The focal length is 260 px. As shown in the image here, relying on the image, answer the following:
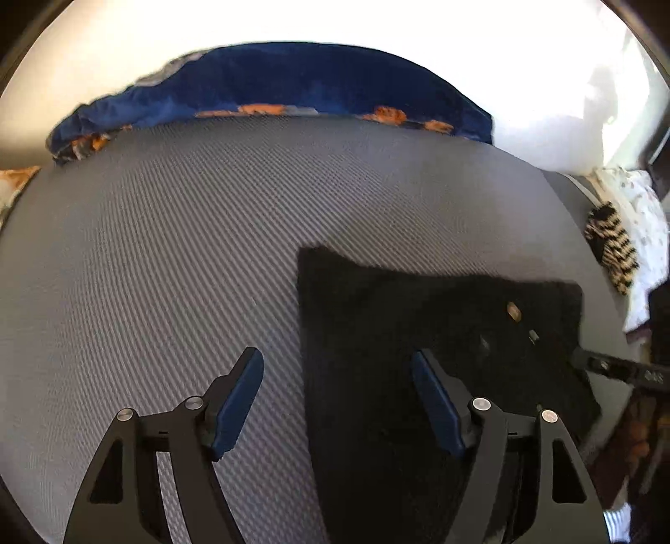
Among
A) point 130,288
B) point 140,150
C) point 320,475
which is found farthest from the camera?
point 140,150

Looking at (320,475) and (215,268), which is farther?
(215,268)

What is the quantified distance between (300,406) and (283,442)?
2.6 centimetres

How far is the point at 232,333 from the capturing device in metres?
0.163

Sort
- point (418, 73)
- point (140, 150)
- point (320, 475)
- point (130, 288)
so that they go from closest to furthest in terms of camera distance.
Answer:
1. point (320, 475)
2. point (130, 288)
3. point (140, 150)
4. point (418, 73)

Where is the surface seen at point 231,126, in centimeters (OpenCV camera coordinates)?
(-13.7, -20.9, 28.0)

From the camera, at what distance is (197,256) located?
0.610 ft

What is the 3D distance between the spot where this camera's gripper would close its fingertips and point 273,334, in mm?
54

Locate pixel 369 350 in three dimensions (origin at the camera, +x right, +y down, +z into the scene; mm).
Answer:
(23, 44, 162)

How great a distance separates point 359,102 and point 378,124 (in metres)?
0.053

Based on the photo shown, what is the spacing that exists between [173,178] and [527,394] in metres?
0.413

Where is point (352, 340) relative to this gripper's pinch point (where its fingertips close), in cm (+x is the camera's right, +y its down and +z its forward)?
(1.2, 0.2, 3.3)

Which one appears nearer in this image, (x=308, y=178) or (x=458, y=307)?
(x=458, y=307)

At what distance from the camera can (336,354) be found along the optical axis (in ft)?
0.522

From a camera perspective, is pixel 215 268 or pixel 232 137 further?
pixel 232 137

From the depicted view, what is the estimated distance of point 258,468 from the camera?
0.398 feet

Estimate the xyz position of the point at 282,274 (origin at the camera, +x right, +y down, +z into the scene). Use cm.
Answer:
(-3.9, -0.6, 19.1)

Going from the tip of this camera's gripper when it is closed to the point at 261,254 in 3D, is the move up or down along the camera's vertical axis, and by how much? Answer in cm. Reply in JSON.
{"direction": "up", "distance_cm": 5.7}

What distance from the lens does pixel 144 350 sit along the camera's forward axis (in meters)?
0.142

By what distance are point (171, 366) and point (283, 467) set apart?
0.098m

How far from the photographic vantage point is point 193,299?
0.169 meters

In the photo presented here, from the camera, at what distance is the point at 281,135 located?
0.282 m

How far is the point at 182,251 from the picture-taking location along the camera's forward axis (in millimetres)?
186

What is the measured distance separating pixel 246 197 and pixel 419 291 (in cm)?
17.5

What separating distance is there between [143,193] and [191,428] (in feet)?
0.845

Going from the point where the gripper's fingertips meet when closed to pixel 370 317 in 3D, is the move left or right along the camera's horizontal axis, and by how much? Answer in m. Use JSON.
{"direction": "right", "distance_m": 0.025}

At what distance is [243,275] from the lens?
18.5 cm
